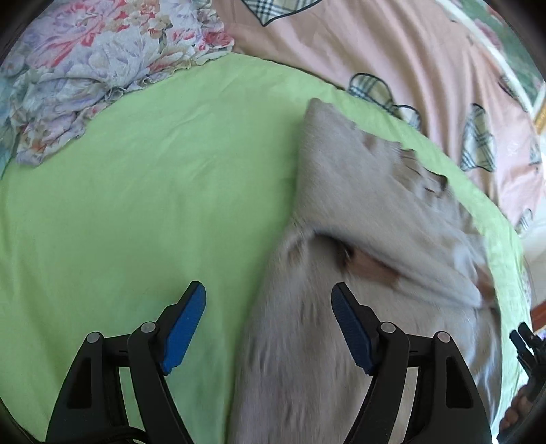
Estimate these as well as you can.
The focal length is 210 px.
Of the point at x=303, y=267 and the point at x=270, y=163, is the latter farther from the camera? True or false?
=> True.
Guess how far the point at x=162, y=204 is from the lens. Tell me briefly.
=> The camera is 0.152 m from the point at x=162, y=204.
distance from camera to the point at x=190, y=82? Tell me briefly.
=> I'd estimate 0.249 m.
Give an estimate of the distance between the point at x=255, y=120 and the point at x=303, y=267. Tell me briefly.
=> Looks like 0.183 m.
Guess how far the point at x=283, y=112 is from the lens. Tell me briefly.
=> 0.250 m, roughly.
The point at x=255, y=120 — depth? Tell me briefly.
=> 0.230 m, roughly.
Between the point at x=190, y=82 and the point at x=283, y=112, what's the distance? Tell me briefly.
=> Approximately 0.155 m.
